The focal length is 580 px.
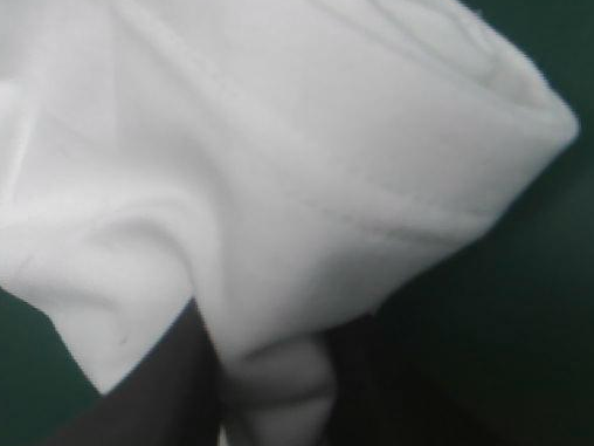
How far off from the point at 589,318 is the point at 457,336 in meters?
0.02

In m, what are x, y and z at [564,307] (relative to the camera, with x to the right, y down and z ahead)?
(0.044, 0.014, 0.100)

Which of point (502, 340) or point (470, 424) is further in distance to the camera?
point (502, 340)

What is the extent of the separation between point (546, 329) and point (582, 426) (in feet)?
0.05

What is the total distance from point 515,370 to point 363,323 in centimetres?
2.8

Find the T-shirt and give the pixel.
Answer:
(248, 166)

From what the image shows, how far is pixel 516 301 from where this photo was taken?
0.10 metres

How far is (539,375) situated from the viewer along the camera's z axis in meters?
0.10

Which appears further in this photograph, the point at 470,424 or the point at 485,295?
the point at 485,295

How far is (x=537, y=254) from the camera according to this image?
102mm

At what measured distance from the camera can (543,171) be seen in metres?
0.10

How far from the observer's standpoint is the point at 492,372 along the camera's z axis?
0.11 meters

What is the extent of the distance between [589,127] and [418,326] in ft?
0.16

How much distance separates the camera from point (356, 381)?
88mm

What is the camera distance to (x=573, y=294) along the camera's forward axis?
0.326ft

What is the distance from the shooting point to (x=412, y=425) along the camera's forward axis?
7.7cm

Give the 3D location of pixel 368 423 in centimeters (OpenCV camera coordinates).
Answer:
(0.9, 2.6, 7.7)
